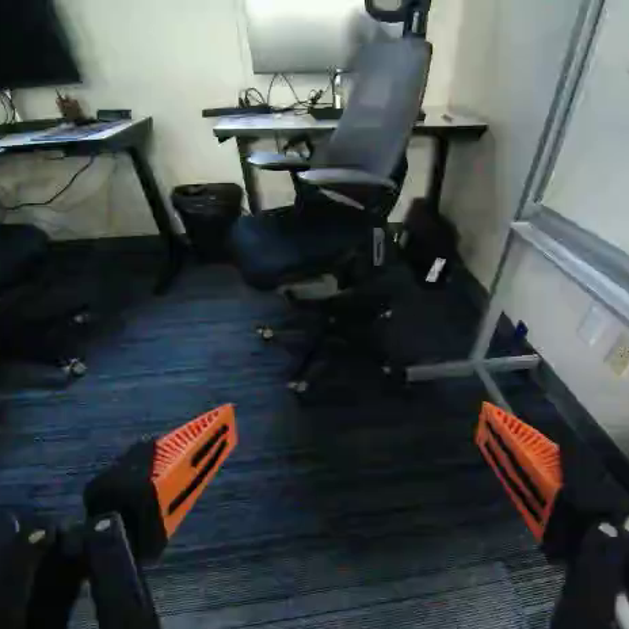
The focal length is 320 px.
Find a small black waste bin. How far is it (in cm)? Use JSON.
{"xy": [209, 206], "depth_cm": 183.4}
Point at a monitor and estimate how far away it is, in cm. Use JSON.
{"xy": [14, 30], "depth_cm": 128.3}
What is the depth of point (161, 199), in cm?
197.9
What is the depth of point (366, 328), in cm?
150.7
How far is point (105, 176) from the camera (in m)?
1.85
